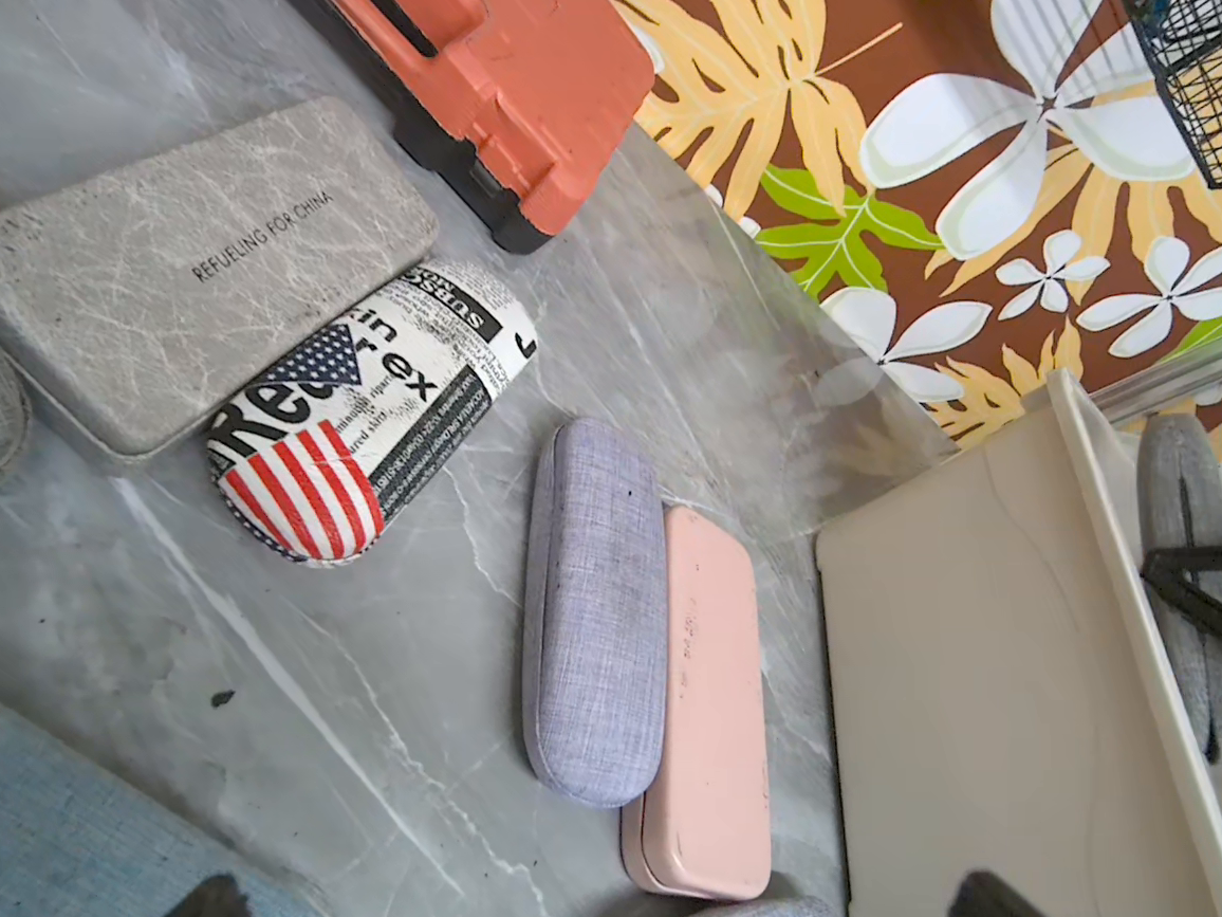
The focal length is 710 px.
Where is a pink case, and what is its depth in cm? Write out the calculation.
Position in the image: (697, 824)
Endpoints: (696, 512), (696, 896)
Apparent size = 896 − 512 = 384 px
Real size ≈ 16.3 cm
Distance from the camera = focal length × real size / apparent size = 710 × 16.3 / 384 = 30.1 cm
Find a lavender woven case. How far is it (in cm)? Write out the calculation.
Position in the image: (597, 515)
Endpoints: (590, 805), (601, 423)
Apparent size = √((601 − 590)² + (805 − 423)²) = 382 px
Real size ≈ 15.3 cm
Distance from the camera = focal length × real size / apparent size = 710 × 15.3 / 382 = 28.4 cm
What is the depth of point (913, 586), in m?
0.420
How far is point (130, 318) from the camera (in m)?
0.201
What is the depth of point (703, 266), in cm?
53.7
